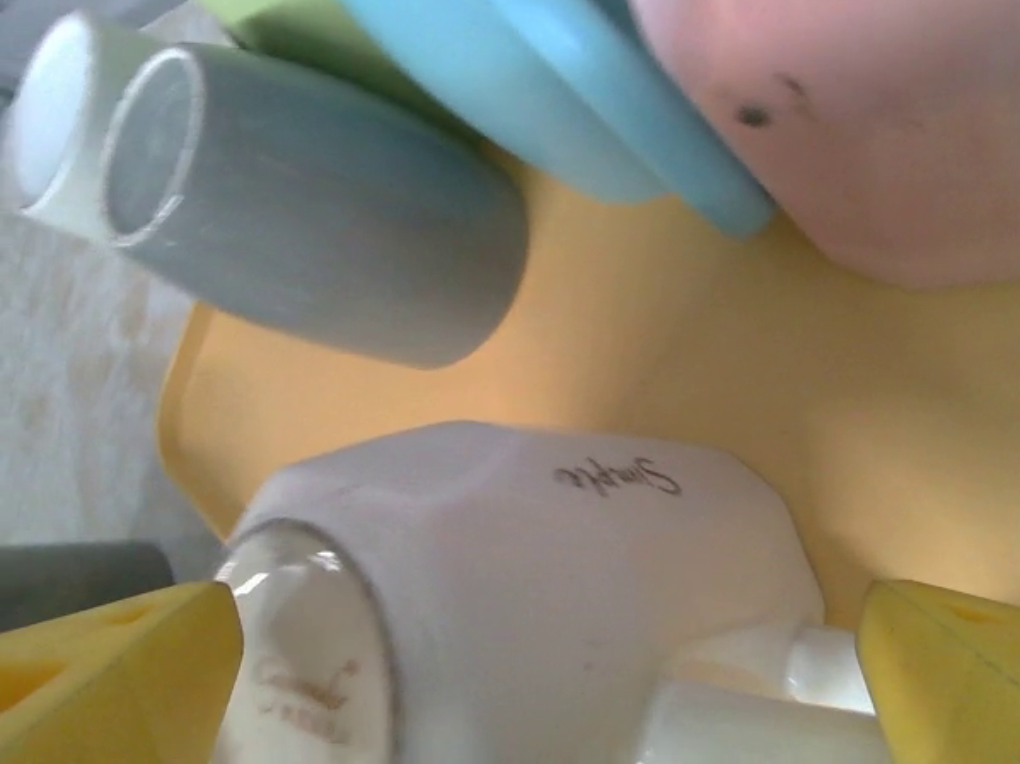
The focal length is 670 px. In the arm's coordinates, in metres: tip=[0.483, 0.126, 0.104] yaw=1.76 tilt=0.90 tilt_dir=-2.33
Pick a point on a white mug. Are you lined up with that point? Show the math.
White mug: at (529, 572)
Where the gripper would land if it went straight down: (550, 615)
Offset right in the image: about 0.001 m
Offset up in the image: about 0.006 m
Image right, in the arm's axes = (cos(yaw), sin(yaw)) = (cos(1.76), sin(1.76)) = (-0.188, 0.982)
Image up, in the arm's axes = (-sin(yaw), cos(yaw)) = (-0.982, -0.188)
Move = offset right * image right + offset up * image up = 0.001 * (-0.188, 0.982) + 0.006 * (-0.982, -0.188) = (-0.006, 0.000) m
Goal = tip + move = (0.483, 0.126) + (-0.006, 0.000) = (0.477, 0.126) m
Length of the move = sqrt((-0.006)^2 + 0.000^2) = 0.006 m
Lined up (within 0.02 m)? 0.006 < 0.02, so yes
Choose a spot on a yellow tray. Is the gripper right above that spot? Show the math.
Yellow tray: at (918, 423)
Where the gripper would land if it went straight down: (550, 615)
Offset right in the image: about 0.038 m
Offset up in the image: about 0.032 m
Image right, in the arm's axes = (cos(yaw), sin(yaw)) = (cos(1.76), sin(1.76)) = (-0.188, 0.982)
Image up, in the arm's axes = (-sin(yaw), cos(yaw)) = (-0.982, -0.188)
Move = offset right * image right + offset up * image up = 0.038 * (-0.188, 0.982) + 0.032 * (-0.982, -0.188) = (-0.039, 0.031) m
Goal = tip + move = (0.483, 0.126) + (-0.039, 0.031) = (0.444, 0.157) m
Length of the move = sqrt((-0.039)^2 + 0.031^2) = 0.050 m
Lined up (within 0.02 m)? 0.050 >= 0.02, so no
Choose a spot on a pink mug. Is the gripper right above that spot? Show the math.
Pink mug: at (899, 89)
Where the gripper would land if it went straight down: (550, 615)
Offset right in the image: about 0.051 m
Offset up in the image: about 0.060 m
Image right, in the arm's axes = (cos(yaw), sin(yaw)) = (cos(1.76), sin(1.76)) = (-0.188, 0.982)
Image up, in the arm's axes = (-sin(yaw), cos(yaw)) = (-0.982, -0.188)
Move = offset right * image right + offset up * image up = 0.051 * (-0.188, 0.982) + 0.060 * (-0.982, -0.188) = (-0.069, 0.039) m
Goal = tip + move = (0.483, 0.126) + (-0.069, 0.039) = (0.414, 0.165) m
Length of the move = sqrt((-0.069)^2 + 0.039^2) = 0.079 m
Lined up (within 0.02 m)? 0.079 >= 0.02, so no
